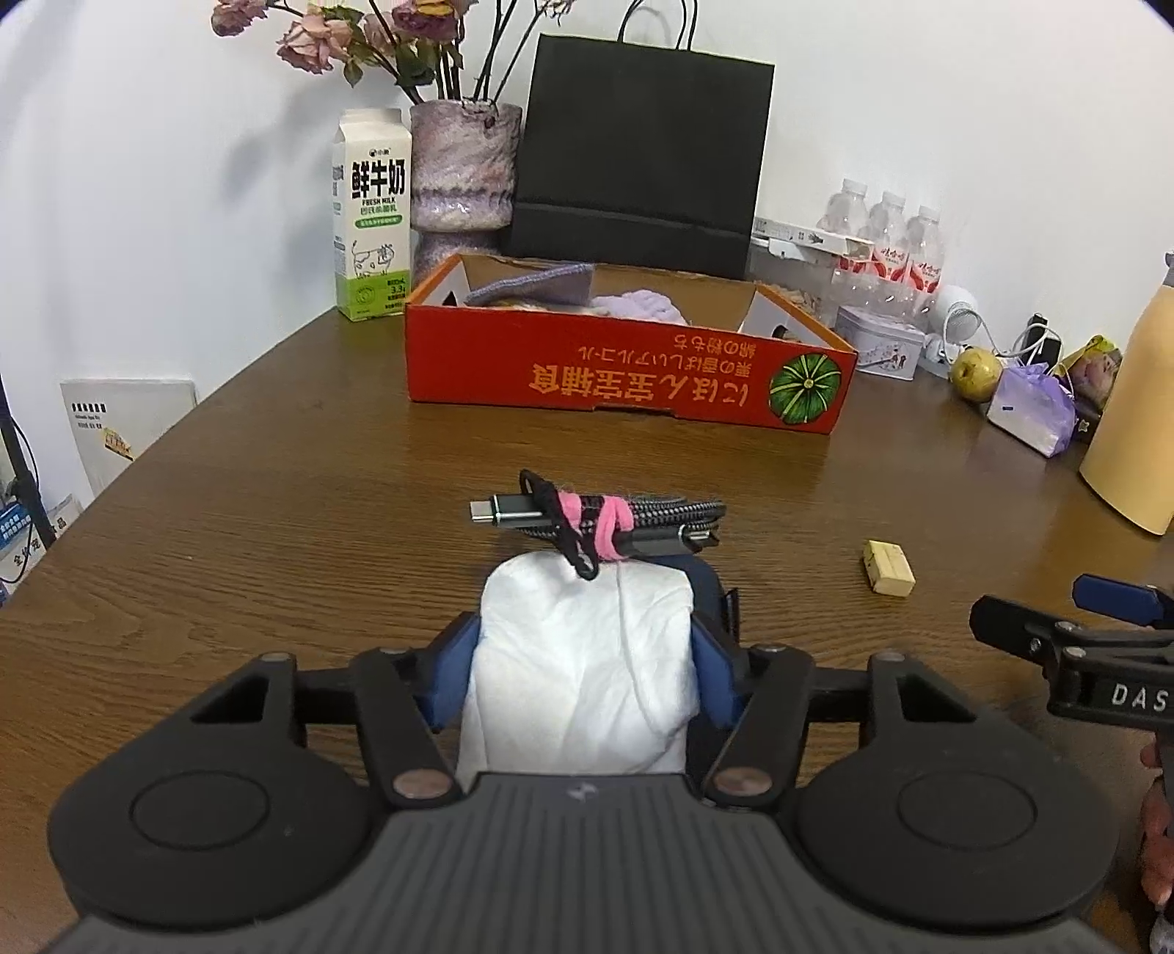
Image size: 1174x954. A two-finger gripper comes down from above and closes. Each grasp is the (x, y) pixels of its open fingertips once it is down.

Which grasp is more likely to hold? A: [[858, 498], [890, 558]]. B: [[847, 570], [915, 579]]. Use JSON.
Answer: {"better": "B", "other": "finger_hits_object"}

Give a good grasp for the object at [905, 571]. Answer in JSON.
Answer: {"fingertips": [[857, 609], [906, 548]]}

